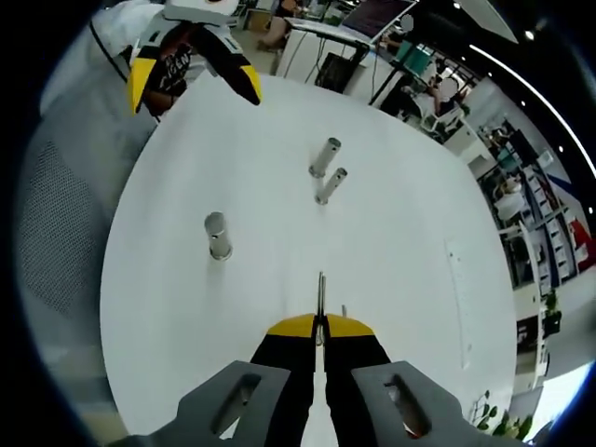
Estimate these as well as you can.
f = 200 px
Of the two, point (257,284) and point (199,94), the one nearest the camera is point (257,284).
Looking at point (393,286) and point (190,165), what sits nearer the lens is point (190,165).
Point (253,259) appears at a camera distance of 0.21 meters.
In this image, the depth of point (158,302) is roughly 0.15 meters.
